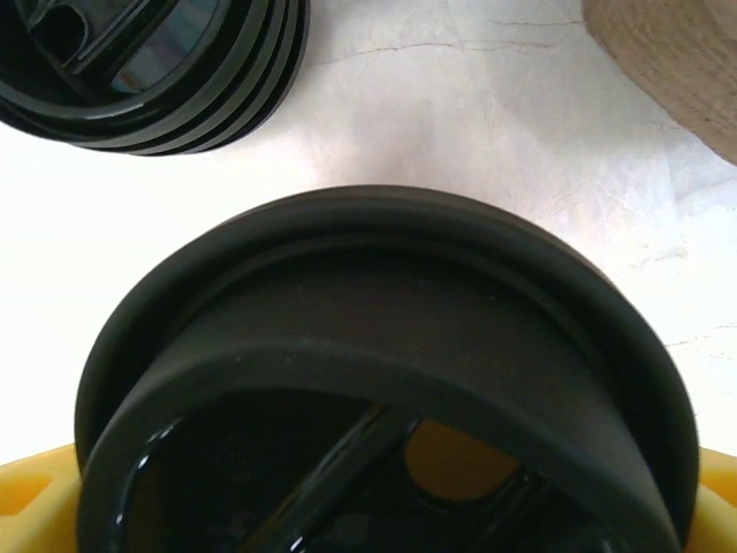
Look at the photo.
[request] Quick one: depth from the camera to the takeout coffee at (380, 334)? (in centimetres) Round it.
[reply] Approximately 5 cm.
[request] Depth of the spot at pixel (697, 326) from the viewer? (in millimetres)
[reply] Approximately 181 mm.
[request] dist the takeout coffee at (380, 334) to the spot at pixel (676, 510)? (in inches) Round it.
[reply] Approximately 2 in.
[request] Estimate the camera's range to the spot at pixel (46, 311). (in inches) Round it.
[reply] Approximately 8 in.
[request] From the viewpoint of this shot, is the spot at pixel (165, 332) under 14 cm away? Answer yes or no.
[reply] Yes.
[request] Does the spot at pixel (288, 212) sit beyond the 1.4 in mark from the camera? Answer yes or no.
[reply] Yes.
